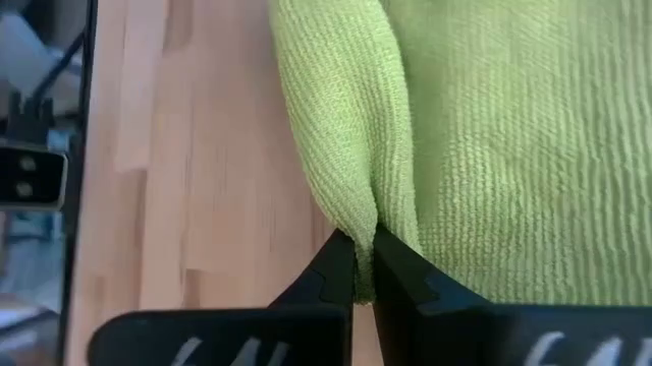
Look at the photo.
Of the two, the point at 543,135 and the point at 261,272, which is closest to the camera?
The point at 543,135.
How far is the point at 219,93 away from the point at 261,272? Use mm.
90 mm.
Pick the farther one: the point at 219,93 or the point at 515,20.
The point at 219,93.
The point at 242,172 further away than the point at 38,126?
No.
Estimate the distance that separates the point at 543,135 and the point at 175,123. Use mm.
173 mm.
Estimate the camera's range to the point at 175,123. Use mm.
184 mm.
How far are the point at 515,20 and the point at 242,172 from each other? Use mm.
116 mm.
